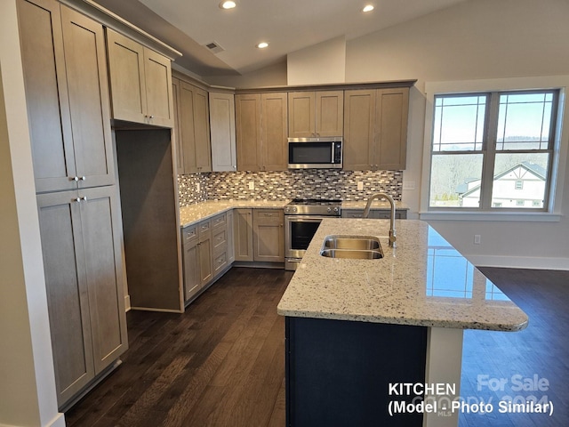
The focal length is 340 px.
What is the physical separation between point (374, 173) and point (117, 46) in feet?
11.3

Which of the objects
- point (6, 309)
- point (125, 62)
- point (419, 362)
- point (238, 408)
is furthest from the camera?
point (125, 62)

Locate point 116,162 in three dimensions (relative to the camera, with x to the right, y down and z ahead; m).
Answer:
(-1.58, -0.48, 3.17)

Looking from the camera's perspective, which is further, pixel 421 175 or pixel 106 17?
pixel 421 175

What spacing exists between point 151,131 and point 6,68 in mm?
1562

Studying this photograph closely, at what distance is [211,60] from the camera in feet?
13.5

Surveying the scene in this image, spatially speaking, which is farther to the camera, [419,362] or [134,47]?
[134,47]

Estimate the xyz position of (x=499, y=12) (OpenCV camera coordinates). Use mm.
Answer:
(2690, -2523, 4230)

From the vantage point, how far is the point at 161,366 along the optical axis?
2.42 meters

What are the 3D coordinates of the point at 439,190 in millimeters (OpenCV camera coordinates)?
(2195, -321, 4777)

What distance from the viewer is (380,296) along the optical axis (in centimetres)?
137

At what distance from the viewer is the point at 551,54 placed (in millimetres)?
4203

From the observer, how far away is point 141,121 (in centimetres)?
258

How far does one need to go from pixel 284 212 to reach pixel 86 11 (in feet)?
9.58

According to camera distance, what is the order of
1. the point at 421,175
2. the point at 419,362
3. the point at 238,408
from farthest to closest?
the point at 421,175 > the point at 238,408 > the point at 419,362

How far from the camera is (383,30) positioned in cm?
450

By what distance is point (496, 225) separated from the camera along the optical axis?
182 inches

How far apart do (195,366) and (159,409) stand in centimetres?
44

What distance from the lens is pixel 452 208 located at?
4750mm

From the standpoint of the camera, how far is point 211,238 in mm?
3836

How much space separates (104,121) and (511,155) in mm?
4835

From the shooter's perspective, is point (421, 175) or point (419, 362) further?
point (421, 175)

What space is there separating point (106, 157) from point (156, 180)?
0.94 metres
